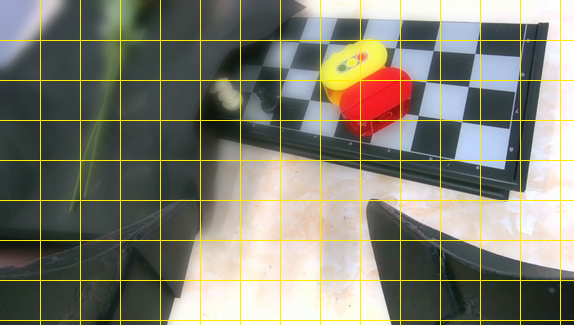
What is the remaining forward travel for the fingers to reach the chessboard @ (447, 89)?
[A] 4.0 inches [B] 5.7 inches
B
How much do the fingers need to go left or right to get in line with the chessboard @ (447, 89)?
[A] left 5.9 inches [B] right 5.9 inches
B
